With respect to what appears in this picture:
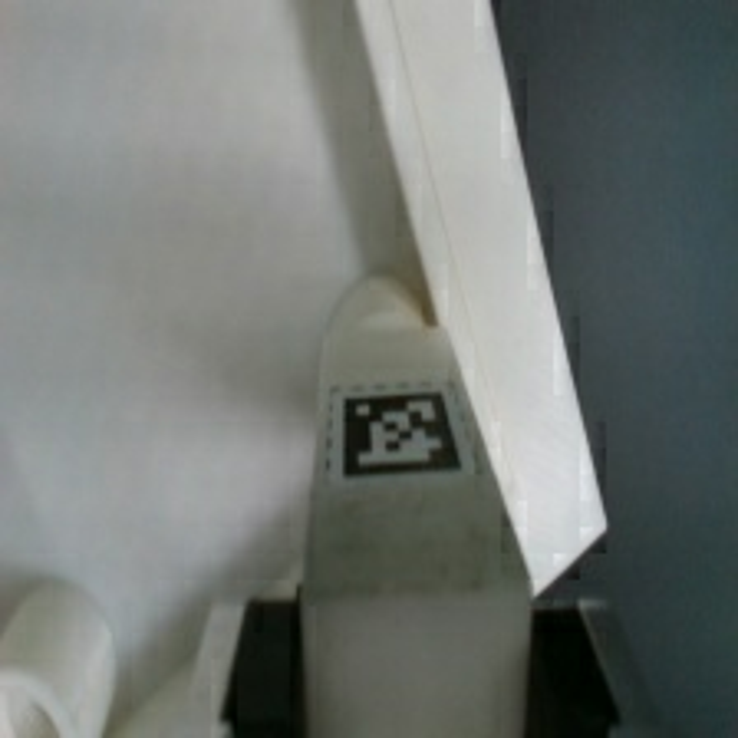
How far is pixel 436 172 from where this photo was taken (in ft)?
0.420

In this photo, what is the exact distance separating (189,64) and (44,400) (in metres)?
0.072

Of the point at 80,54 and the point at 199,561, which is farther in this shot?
the point at 199,561

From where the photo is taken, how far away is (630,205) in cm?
16.2

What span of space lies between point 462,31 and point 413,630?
0.085 meters

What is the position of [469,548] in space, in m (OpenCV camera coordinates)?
(0.013, 0.015, 0.074)

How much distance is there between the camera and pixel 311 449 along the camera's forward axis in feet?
0.541

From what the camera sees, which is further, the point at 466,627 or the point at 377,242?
the point at 377,242

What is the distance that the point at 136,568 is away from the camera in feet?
0.547

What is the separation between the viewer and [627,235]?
16.3 centimetres

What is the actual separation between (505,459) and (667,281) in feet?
0.228

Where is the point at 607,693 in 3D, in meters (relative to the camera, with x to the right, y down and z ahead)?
(0.032, 0.026, 0.072)

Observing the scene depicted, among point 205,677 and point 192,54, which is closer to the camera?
point 205,677

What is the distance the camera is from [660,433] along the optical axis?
0.572 ft

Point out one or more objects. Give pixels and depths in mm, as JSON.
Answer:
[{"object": "leg", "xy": [489, 255], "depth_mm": 132}]

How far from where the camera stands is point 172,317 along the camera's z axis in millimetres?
156

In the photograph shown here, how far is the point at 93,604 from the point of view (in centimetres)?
16.7
